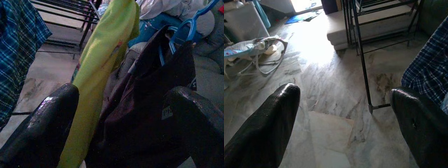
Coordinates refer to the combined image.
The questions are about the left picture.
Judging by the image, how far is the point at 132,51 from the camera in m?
0.779

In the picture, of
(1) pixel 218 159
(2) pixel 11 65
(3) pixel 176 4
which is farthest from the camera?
(3) pixel 176 4

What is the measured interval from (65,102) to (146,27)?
770 mm

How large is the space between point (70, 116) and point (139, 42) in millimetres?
777

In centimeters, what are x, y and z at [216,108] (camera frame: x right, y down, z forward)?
(5.0, 1.3, 6.8)

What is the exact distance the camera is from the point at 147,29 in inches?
29.69

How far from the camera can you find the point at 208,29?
2.924 ft

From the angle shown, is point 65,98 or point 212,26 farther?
point 212,26

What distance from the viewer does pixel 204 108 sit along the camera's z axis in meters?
0.069

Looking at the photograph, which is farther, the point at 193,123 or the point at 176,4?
the point at 176,4

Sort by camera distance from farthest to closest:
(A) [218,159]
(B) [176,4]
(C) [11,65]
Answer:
(B) [176,4]
(C) [11,65]
(A) [218,159]

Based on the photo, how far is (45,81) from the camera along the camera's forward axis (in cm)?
99.1

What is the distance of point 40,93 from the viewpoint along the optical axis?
912 millimetres

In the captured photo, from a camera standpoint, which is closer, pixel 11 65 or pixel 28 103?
pixel 11 65

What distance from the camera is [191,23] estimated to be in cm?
25.9

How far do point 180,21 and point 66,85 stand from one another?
893 mm

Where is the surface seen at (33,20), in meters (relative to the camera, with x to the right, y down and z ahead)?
(-0.174, -0.135, 0.308)

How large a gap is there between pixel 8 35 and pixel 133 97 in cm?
26.5

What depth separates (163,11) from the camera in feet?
2.417

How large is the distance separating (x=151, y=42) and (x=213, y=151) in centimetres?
31.6

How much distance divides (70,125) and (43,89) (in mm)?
953

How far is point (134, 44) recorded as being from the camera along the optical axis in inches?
32.10

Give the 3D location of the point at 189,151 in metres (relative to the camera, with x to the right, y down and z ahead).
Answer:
(0.043, 0.039, 0.078)
